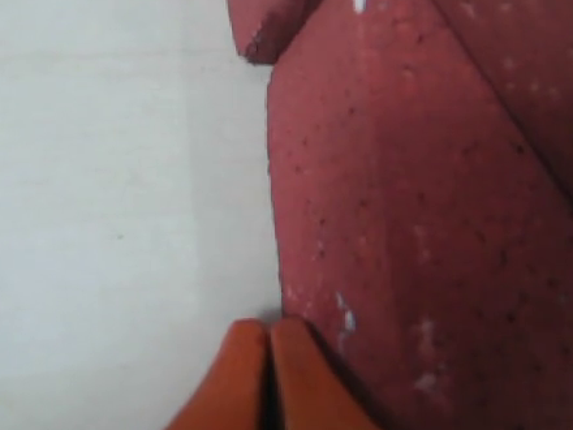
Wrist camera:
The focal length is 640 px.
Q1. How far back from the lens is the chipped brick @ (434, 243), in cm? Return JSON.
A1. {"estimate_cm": 9.2}

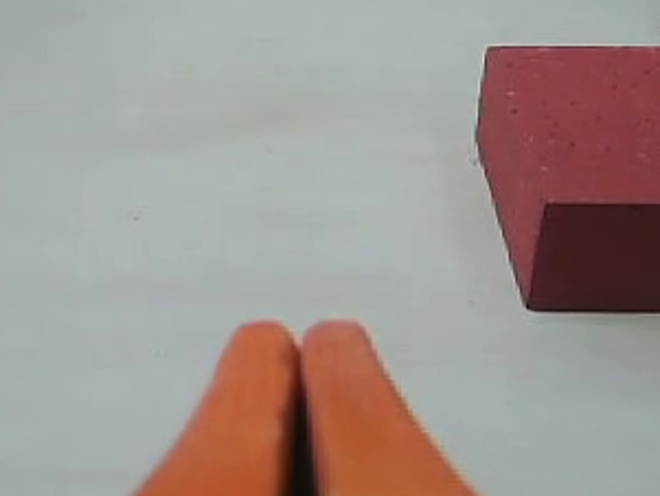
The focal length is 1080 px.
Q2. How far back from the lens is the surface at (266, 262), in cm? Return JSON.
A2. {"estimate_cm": 42.8}

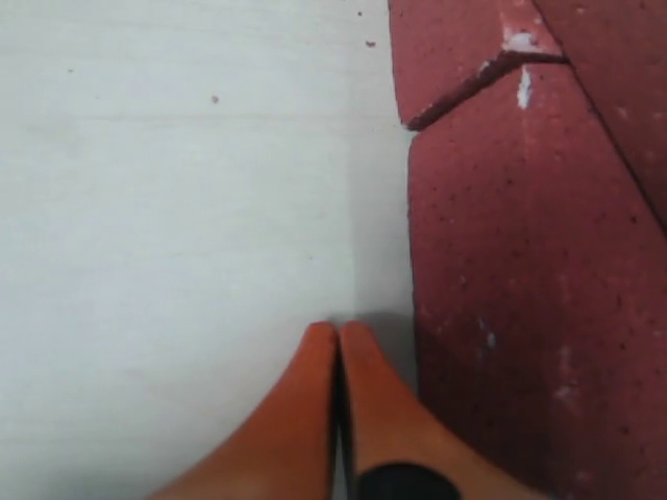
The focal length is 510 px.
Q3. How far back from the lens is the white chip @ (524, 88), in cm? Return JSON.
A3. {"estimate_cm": 10.1}

